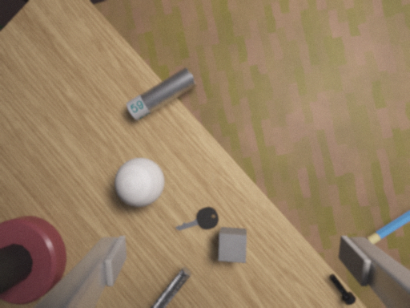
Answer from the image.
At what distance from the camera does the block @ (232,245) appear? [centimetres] 25.4 cm or so.
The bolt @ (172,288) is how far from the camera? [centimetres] Maybe 27.2 cm.
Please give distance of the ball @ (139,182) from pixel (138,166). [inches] It comes to 0.6 in.
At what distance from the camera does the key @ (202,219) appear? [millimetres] 280 mm or so.
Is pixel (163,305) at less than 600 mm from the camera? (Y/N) Y
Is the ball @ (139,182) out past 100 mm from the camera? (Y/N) Y
